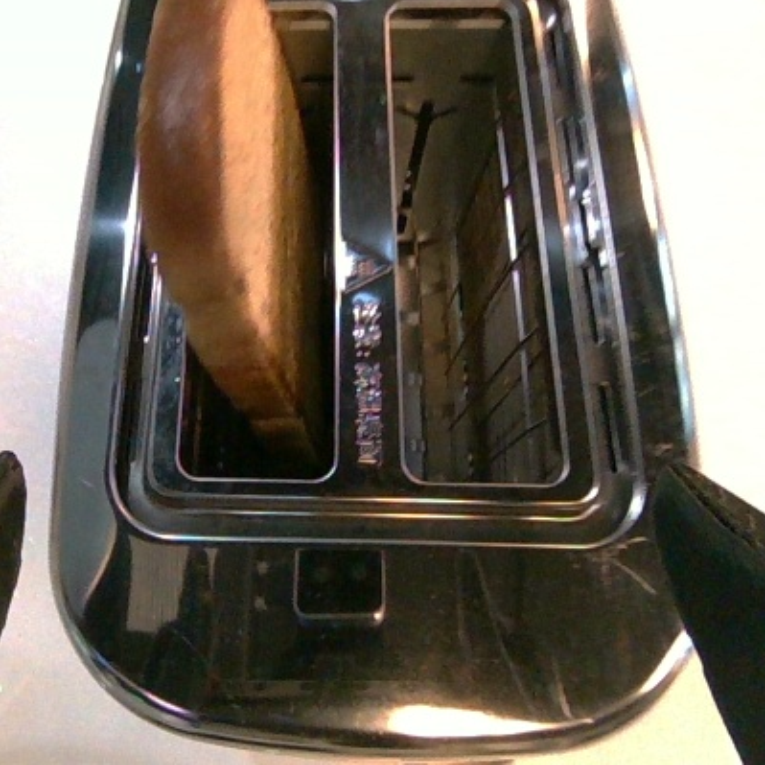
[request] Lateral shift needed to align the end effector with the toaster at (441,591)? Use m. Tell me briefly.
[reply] 0.028 m to the right, roughly.
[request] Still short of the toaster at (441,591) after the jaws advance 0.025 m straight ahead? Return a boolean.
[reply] True
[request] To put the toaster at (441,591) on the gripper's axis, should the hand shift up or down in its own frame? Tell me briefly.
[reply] You'd move down.
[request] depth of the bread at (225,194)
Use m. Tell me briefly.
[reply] Close to 0.163 m.
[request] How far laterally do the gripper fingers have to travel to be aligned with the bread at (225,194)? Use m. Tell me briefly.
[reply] That's 0.019 m to the left.
